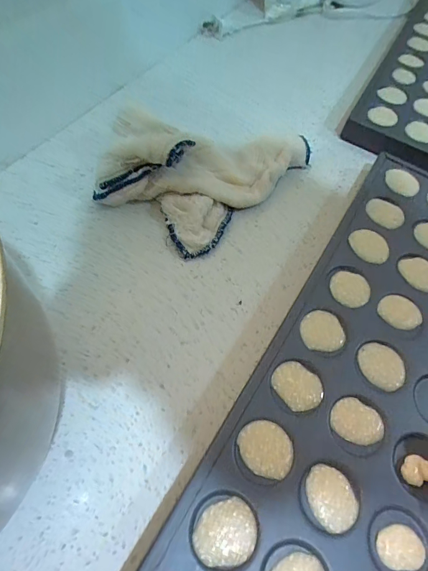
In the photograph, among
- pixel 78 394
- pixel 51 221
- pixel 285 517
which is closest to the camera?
pixel 285 517

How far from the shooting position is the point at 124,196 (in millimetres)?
296

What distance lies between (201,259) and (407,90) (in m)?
0.32

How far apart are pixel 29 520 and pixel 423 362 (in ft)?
0.87

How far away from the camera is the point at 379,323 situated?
25.6cm

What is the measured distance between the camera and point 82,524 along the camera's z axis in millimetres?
200

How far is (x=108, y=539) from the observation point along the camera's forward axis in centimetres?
19.8

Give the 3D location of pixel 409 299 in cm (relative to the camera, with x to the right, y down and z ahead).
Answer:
(14.7, 1.1, 26.7)

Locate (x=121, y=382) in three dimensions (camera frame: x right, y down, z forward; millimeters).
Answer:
(-63, 66, 240)

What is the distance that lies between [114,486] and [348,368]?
164 mm

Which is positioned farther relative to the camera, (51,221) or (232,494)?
(51,221)

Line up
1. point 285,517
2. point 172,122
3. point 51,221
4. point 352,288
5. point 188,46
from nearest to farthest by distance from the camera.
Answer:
point 285,517 → point 352,288 → point 51,221 → point 172,122 → point 188,46

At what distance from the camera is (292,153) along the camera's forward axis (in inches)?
13.80

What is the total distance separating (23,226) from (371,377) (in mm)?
289

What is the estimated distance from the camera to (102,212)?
12.11 inches

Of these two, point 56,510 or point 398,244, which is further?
point 398,244

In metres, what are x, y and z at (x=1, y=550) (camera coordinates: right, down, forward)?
(-0.115, 0.143, 0.191)

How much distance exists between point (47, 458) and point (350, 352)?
205 mm

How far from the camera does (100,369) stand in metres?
0.24

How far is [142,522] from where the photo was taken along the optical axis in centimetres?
20.4

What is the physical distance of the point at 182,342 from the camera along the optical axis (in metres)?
0.26

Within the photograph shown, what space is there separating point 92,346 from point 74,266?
0.07 meters

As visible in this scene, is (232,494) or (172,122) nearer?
(232,494)
